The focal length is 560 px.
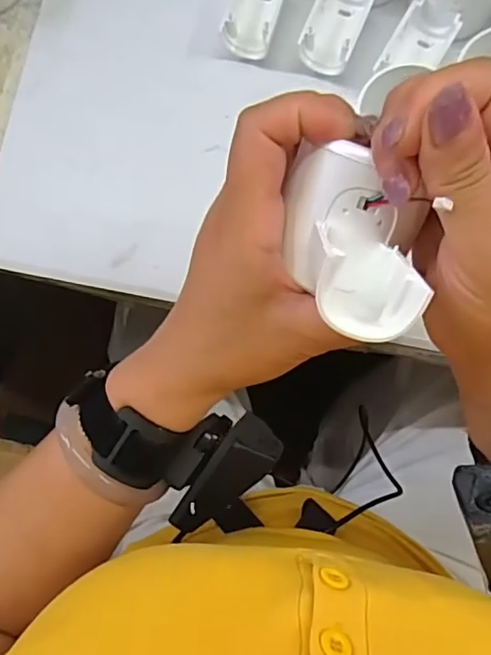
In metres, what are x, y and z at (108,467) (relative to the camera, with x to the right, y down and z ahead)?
(-0.065, 0.066, 0.261)

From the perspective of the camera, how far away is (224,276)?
22.9 centimetres

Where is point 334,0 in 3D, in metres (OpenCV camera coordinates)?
(0.058, -0.216, 0.393)

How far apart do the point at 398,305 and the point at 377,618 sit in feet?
0.420

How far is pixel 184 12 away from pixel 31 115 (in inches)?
5.15

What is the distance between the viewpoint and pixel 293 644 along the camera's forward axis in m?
0.206

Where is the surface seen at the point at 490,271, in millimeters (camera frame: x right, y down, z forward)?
(79, -17, 187)

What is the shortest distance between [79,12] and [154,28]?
55mm

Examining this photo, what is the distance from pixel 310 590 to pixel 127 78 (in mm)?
351

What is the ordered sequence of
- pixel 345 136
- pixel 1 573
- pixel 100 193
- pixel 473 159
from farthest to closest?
pixel 100 193, pixel 1 573, pixel 345 136, pixel 473 159

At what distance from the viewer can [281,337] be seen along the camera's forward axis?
234mm

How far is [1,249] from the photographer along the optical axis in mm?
384

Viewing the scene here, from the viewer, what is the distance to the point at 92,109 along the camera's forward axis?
1.309 feet

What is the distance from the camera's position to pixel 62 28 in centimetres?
41.5

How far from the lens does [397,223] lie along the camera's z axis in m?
0.221

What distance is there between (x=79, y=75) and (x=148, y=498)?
0.975ft

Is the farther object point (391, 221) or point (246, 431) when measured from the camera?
point (246, 431)

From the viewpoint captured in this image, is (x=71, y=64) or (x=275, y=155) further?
(x=71, y=64)

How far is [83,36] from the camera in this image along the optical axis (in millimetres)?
412

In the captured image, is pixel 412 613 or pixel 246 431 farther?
pixel 246 431

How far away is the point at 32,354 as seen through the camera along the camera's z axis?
0.877 m

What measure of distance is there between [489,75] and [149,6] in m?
0.312

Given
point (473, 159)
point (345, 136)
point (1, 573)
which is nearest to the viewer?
point (473, 159)
